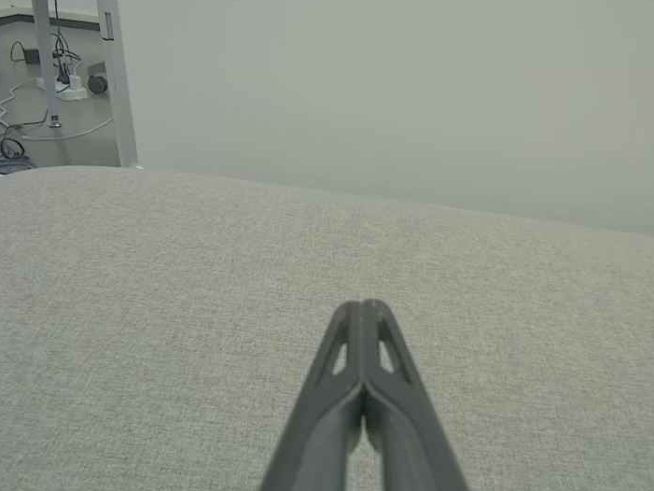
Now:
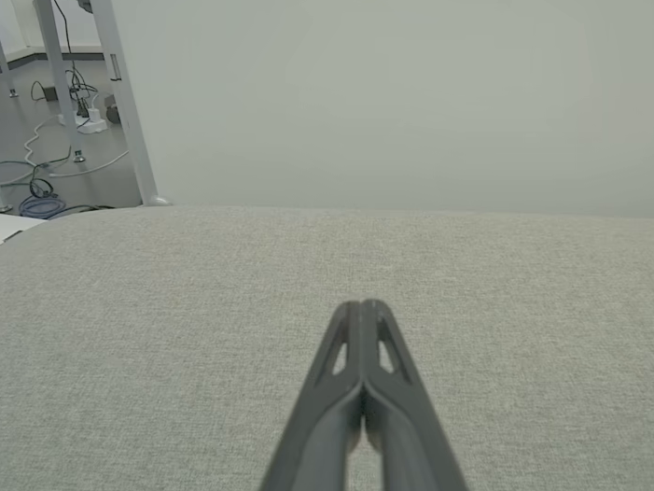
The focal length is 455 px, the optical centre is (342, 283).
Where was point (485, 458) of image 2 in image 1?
[458, 427]
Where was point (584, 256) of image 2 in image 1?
[560, 255]
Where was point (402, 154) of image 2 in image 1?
[390, 148]
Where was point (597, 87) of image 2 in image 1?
[583, 103]
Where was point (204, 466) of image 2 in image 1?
[176, 413]
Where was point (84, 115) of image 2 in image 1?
[64, 81]
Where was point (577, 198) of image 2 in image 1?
[554, 210]
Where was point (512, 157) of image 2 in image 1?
[496, 163]
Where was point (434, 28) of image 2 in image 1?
[434, 26]
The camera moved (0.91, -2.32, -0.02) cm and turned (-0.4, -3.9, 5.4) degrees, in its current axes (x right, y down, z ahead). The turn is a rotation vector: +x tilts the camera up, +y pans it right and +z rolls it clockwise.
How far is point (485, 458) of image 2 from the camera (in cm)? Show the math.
In image 1: (458, 427)
Lens distortion: small
With the camera's turn undone = (458, 427) rotated by (0.4, 3.9, -5.4) degrees = (505, 413)
Shift in y = 413 - 458 = -45 px
Pixels from centre = 413 - 283 = 130 px
Depth = (focal length * move down - pixels from centre * move ahead) / shift = (455 * (-2.32) - 130 * (-0.02)) / (-45) = (-1055.6 - (-2.6)) / (-45) = -1053 / (-45) = 23.4 cm
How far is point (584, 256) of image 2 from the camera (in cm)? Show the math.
In image 1: (560, 255)
Lens distortion: small
With the camera's turn undone = (560, 255) rotated by (0.4, 3.9, -5.4) degrees = (596, 228)
Shift in y = 228 - 256 = -28 px
Pixels from centre = 228 - 283 = -55 px
Depth = (focal length * move down - pixels from centre * move ahead) / shift = (455 * (-2.32) - (-55) * (-0.02)) / (-28) = (-1055.6 - 1.1) / (-28) = -1056.7 / (-28) = 37.7 cm
